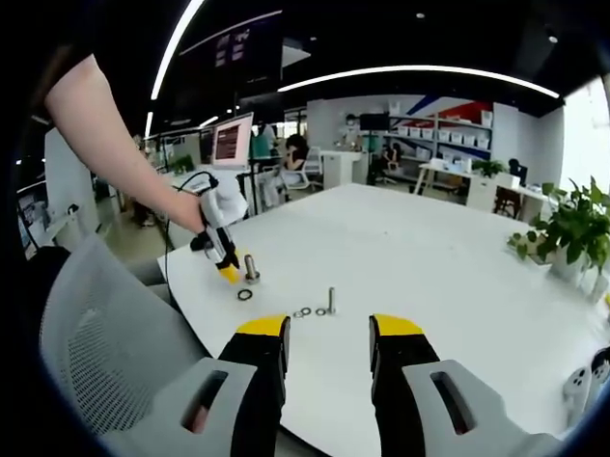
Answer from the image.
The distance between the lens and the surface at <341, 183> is 3.7 meters.
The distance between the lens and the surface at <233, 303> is 0.4 meters.
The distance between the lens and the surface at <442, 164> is 2.5 meters.
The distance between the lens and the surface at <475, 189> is 2.0 meters.
